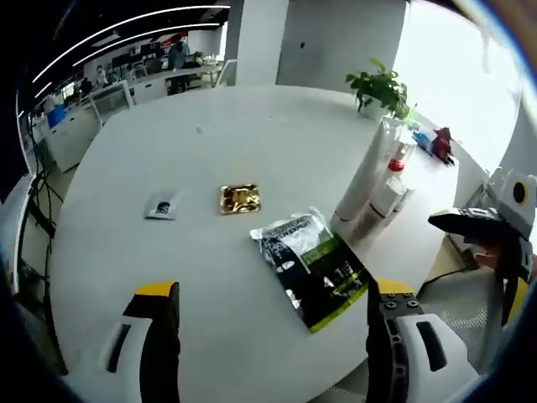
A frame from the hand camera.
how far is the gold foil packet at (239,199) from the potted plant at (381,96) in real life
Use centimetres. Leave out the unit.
89.2

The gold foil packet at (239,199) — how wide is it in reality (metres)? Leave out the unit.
0.063

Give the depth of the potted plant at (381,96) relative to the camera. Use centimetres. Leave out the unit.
66.1

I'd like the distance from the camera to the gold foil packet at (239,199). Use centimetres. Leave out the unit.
28.6

